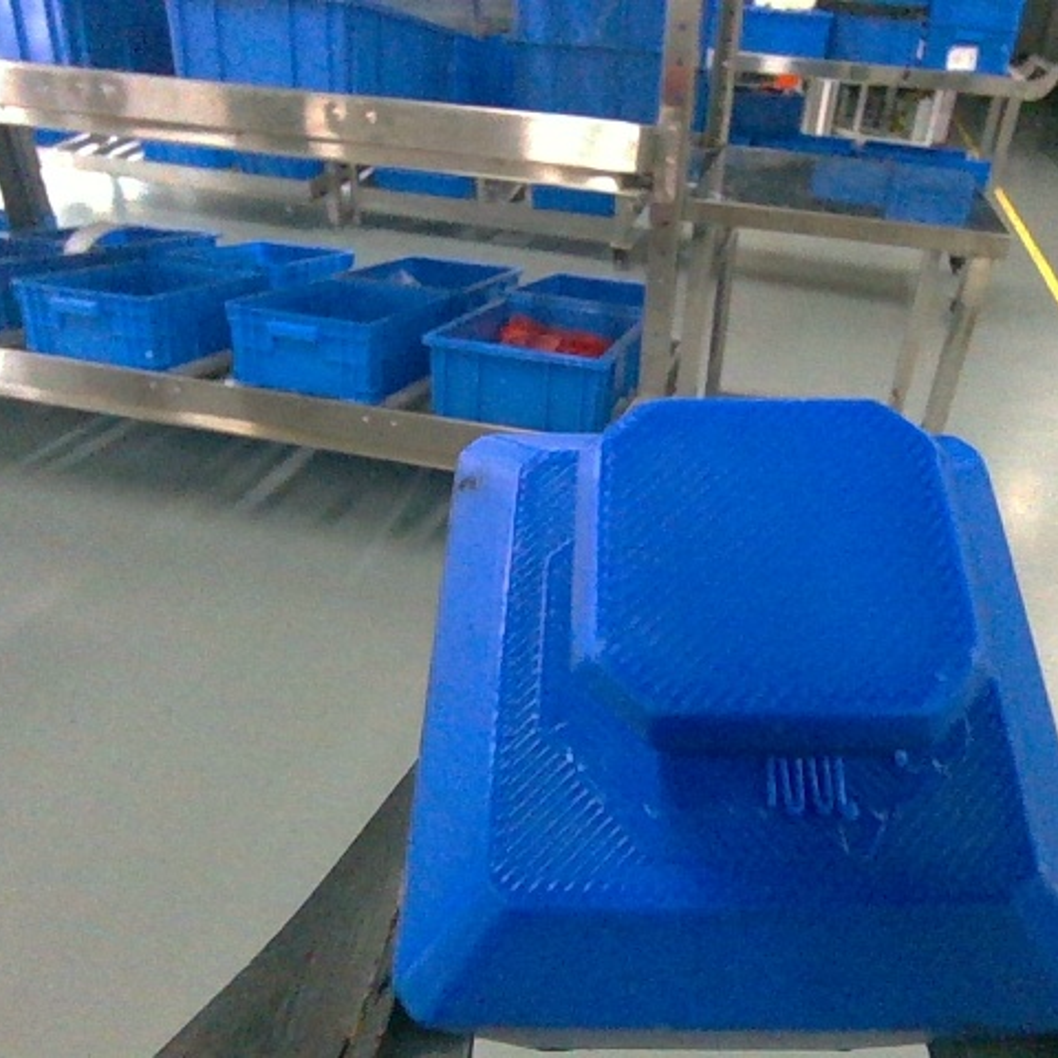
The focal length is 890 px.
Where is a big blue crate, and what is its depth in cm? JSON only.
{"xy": [142, 314], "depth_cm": 172.8}
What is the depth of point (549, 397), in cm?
164.9
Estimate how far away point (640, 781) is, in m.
0.06
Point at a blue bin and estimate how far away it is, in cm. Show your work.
Position in the image: (724, 574)
Opposite edges: (424, 722), (1052, 722)
Span in the image = 1052 − 424 = 628 px
Real span ≈ 4.8 cm
Distance = focal length × real span / span in the image = 890 × 4.8 / 628 = 6.8 cm
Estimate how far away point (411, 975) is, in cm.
6.2
